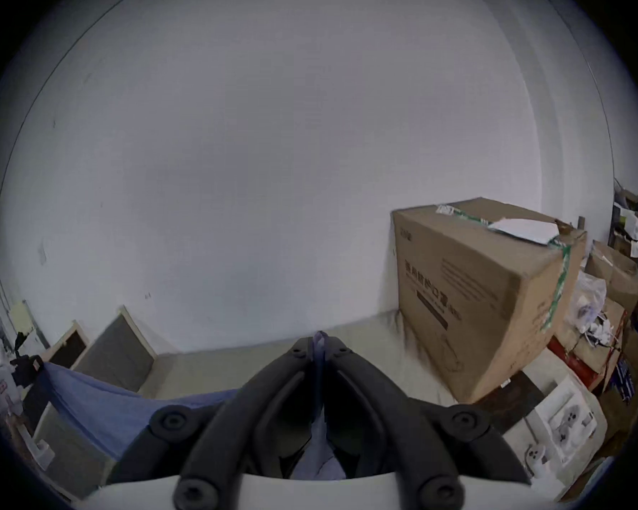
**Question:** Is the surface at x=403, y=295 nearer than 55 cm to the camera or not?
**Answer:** No

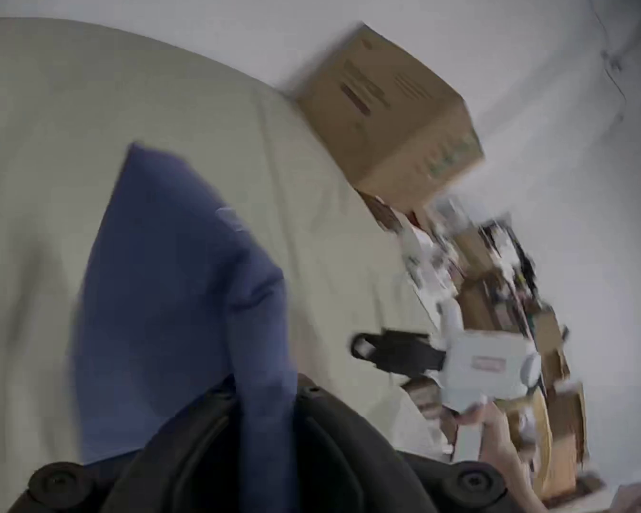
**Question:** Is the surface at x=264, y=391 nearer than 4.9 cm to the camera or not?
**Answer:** No

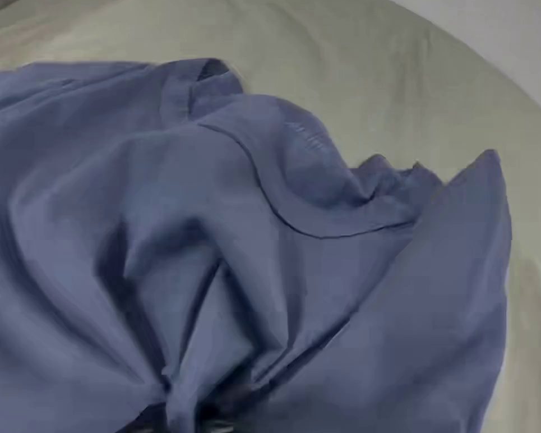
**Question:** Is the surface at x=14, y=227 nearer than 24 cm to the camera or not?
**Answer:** Yes

